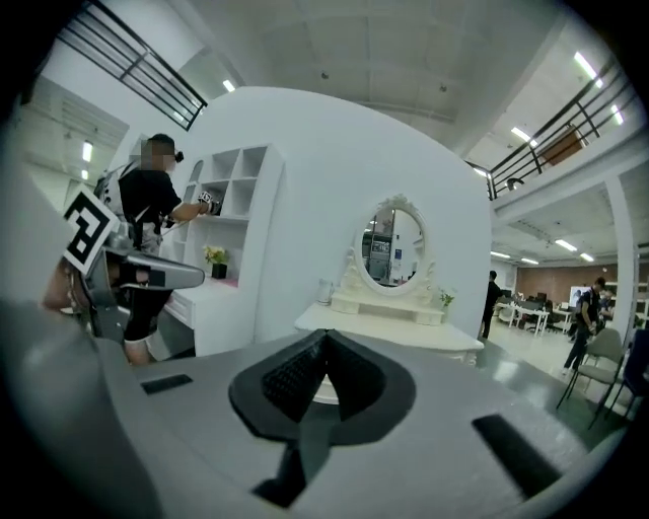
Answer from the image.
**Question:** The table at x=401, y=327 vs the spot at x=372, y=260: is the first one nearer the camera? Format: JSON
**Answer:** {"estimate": true}

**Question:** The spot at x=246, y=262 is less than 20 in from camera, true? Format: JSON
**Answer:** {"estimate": false}

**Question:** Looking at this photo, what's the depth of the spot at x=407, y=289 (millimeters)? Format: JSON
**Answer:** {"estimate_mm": 959}

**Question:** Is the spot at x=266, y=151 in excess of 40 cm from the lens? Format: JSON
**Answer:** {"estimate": true}

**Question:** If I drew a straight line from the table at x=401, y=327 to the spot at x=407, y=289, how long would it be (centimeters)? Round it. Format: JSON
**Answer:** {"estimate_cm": 30}

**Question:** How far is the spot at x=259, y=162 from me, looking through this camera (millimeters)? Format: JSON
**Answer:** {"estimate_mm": 1140}

